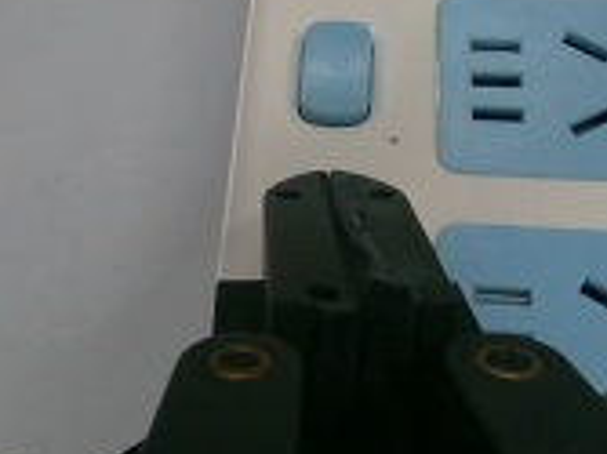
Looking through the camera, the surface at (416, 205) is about 117 millimeters away.
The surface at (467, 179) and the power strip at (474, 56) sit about 22 millimeters from each other.
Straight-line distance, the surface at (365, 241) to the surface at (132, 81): 93 millimeters.
